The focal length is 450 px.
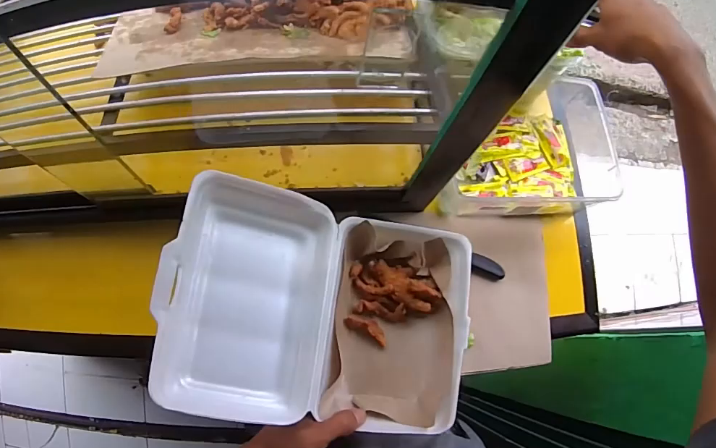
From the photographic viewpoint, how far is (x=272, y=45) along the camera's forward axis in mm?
450

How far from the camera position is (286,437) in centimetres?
33.9

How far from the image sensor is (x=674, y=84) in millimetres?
258

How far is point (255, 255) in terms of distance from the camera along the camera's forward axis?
14.64 inches

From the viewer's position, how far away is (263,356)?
0.35m

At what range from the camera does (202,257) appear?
34.1cm

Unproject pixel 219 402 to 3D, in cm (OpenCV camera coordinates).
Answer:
(-10.5, 13.9, 31.4)

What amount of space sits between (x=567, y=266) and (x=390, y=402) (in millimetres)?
310

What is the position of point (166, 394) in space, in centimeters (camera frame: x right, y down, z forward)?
(-14.0, 12.7, 29.0)

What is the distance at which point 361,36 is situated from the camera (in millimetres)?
464

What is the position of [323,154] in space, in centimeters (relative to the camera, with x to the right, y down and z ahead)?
(-3.9, -7.9, 50.5)

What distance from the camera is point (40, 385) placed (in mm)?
1141

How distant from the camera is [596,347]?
648 mm
